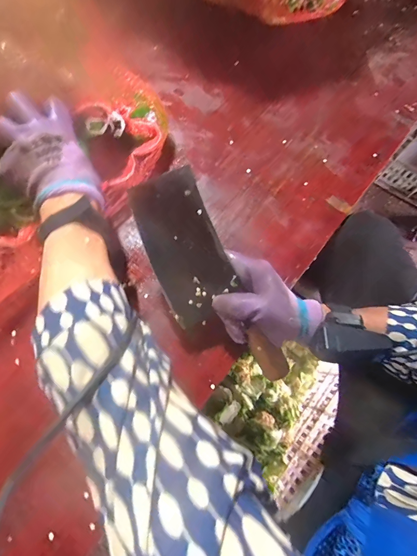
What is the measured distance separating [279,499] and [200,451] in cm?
47.2

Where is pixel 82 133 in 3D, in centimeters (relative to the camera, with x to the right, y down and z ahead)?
(-15.4, -17.6, 38.2)

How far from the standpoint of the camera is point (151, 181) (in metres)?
0.31

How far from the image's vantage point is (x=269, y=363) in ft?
1.11

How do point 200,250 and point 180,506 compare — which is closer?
point 180,506

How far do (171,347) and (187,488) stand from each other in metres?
0.23

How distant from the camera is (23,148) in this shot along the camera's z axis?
30.3 cm

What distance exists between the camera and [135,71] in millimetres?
491

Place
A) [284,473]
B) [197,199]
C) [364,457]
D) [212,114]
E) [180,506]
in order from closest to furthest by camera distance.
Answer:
[180,506], [197,199], [364,457], [212,114], [284,473]

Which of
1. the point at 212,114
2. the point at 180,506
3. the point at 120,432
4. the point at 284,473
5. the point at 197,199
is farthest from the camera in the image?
the point at 284,473

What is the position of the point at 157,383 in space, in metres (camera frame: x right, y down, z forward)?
(-0.028, 0.058, 0.171)

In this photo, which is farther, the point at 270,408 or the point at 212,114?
the point at 270,408

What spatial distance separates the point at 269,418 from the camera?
0.58 metres

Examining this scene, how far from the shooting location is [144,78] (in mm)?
494

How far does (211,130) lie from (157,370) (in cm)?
38.8

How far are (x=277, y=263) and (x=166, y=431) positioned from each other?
0.928ft

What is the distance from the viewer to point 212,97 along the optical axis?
18.51 inches

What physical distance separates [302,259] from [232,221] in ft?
0.33

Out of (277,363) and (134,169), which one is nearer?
(277,363)

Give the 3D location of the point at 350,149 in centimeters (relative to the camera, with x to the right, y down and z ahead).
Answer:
(38.4, -34.7, 84.9)

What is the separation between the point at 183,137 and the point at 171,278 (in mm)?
242

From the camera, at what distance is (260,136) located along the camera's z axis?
17.95 inches

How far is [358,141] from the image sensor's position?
80.5cm
